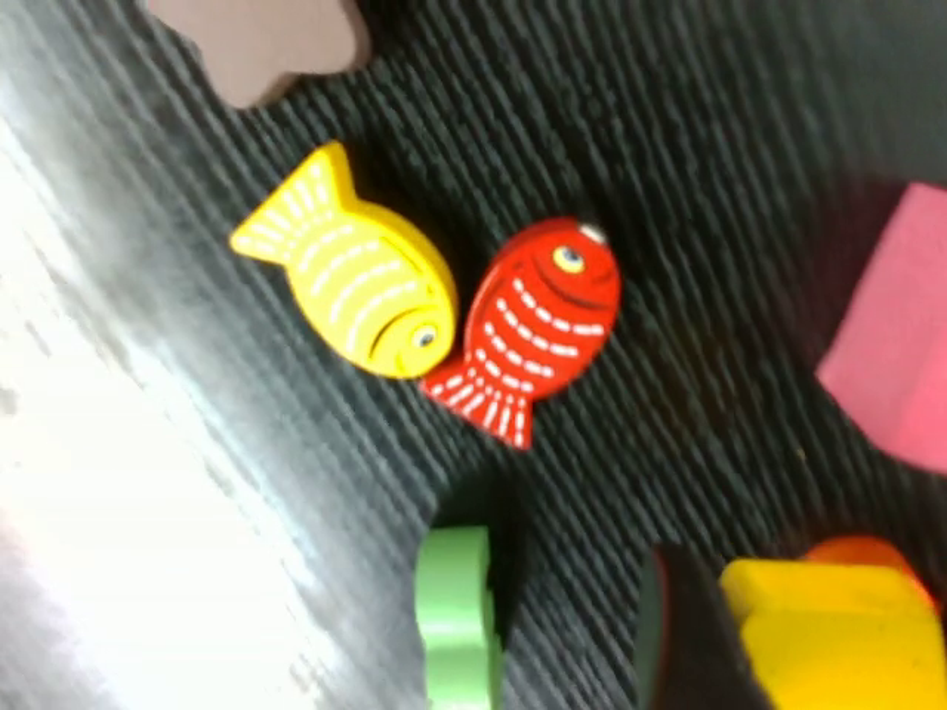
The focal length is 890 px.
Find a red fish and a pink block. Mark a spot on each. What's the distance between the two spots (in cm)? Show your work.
Red fish: at (537, 330), depth ≈ 15.6 cm
Pink block: at (897, 348), depth ≈ 14.4 cm
Offset across the image ≈ 5.6 cm
Depth offset = 15.6 - 14.4 = 1.2 cm
Distance = √(offset across the image² + depth offset²) = √(5.6² + 1.2²) = 5.7 cm
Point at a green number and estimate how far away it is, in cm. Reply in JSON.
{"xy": [457, 614], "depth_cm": 17.0}
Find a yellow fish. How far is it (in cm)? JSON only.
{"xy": [354, 281], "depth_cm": 15.4}
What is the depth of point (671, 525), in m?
0.183
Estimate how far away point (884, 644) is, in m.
0.110
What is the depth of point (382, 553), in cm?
19.0
